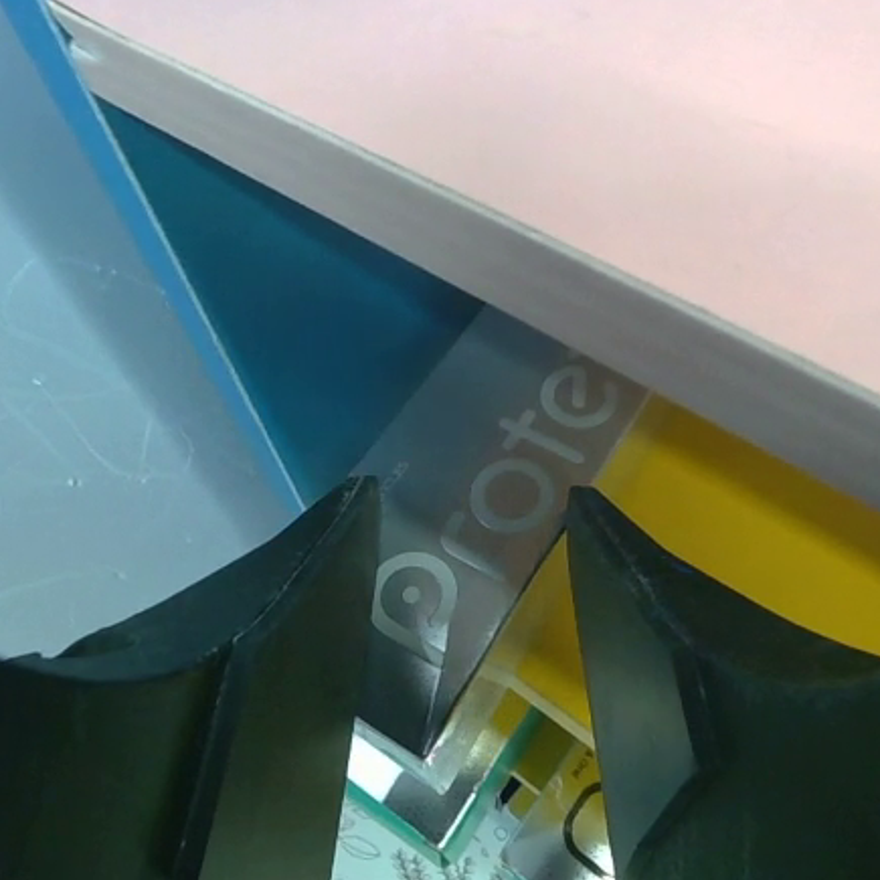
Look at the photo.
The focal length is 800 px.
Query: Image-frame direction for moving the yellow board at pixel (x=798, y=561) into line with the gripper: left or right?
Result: Left
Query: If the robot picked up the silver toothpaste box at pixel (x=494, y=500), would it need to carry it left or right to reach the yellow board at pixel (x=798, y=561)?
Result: Right
